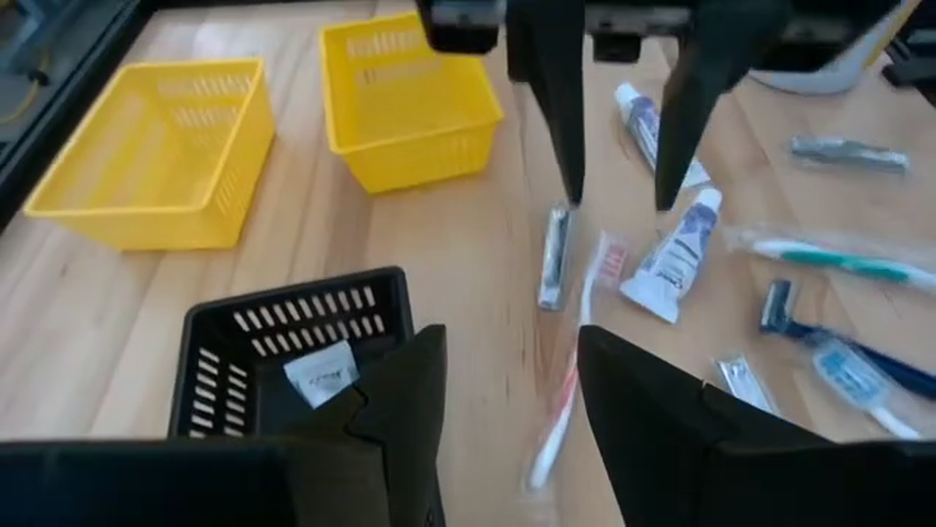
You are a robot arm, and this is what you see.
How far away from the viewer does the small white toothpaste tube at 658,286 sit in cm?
28.4 cm

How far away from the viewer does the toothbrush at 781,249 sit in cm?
29.8 cm

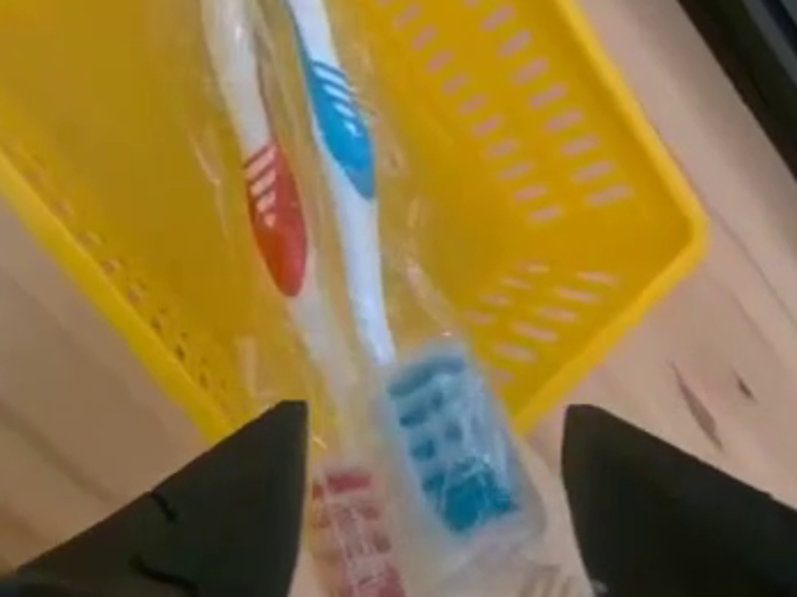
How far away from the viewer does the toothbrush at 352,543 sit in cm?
12.9 cm

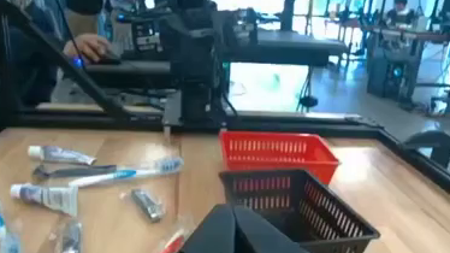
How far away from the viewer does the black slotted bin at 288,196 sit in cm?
48.2 cm

